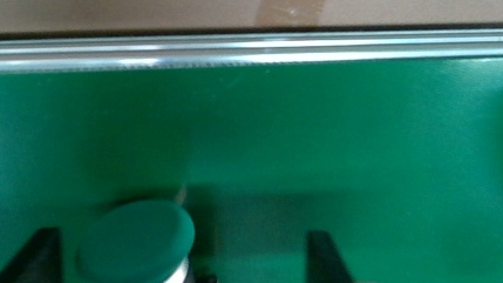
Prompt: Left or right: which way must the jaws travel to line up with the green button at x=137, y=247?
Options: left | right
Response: left

